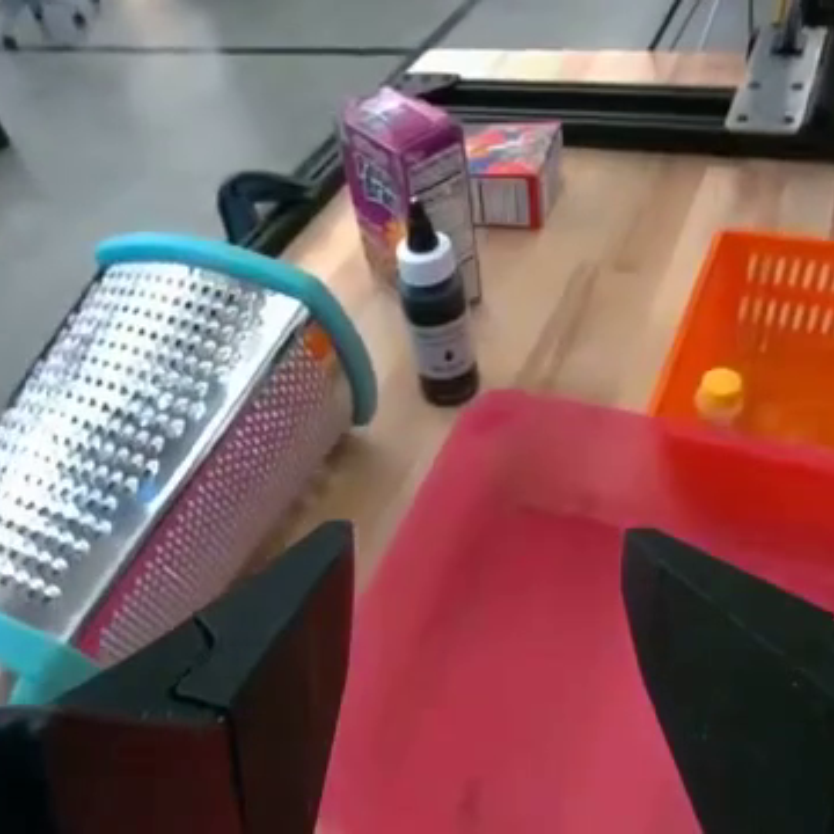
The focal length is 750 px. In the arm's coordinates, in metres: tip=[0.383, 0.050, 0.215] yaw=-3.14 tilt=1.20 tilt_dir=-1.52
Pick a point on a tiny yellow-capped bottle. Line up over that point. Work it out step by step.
Tiny yellow-capped bottle: pixel (721, 394)
Where the gripper would land: below the image
Error right in the image ≈ 0.098 m
Error up in the image ≈ 0.171 m
Image right, in the arm's axes = (cos(yaw), sin(yaw)) = (cos(-3.14), sin(-3.14)) = (-1.000, -0.002)
Image up, in the arm's axes = (-sin(yaw), cos(yaw)) = (0.002, -1.000)
Move = error right × image right + error up × image up = 0.098 × (-1.000, -0.002) + 0.171 × (0.002, -1.000) = (-0.098, -0.171) m
Goal = tip + move = (0.383, 0.050) + (-0.098, -0.171) = (0.285, -0.121) m
Distance to move = √((-0.098)² + (-0.171)²) = 0.197 m
Lined up to begin with (within 0.02 m)? 0.197 ≥ 0.02, so no
